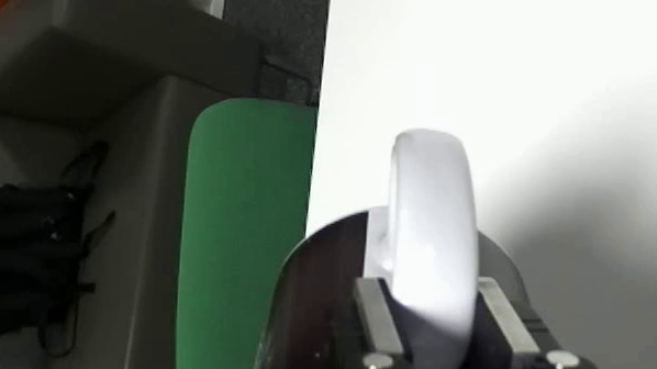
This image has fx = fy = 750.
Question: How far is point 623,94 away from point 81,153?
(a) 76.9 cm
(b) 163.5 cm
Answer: b

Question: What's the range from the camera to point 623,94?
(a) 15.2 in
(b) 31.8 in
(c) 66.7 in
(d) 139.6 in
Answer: a

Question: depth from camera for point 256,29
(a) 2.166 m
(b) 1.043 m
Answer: a

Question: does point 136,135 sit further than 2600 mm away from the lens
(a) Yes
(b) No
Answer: b

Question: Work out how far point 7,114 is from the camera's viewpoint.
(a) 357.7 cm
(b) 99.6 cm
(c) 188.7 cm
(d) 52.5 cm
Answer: c

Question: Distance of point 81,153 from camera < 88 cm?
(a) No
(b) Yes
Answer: a

